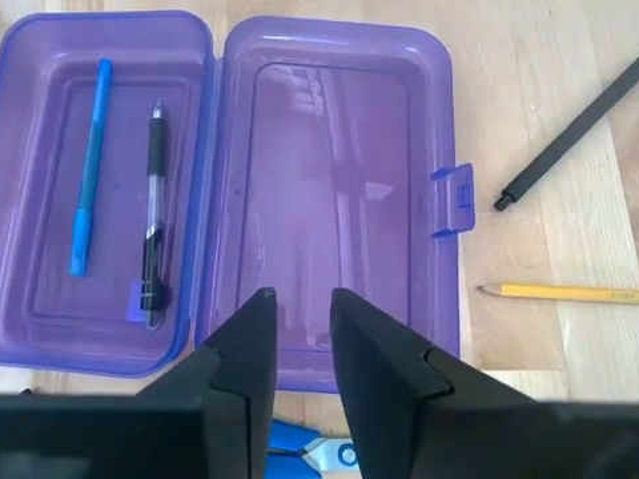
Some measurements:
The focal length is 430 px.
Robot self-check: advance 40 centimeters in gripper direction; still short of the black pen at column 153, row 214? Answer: No
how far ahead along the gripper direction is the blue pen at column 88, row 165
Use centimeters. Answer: About 18.3 centimeters
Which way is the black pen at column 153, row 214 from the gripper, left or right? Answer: Left
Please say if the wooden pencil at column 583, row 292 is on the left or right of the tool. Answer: Right
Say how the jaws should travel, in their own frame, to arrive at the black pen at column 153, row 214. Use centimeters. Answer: 7.8 centimeters left, 2.4 centimeters down, 15.9 centimeters forward
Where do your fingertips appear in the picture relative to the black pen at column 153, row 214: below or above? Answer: Below
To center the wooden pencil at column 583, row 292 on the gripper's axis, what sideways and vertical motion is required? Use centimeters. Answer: 16.6 centimeters right, 5.4 centimeters down
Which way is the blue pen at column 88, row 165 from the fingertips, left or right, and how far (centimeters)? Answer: 12.5 centimeters left
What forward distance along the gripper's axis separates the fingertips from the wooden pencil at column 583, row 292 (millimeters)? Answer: About 114 millimeters
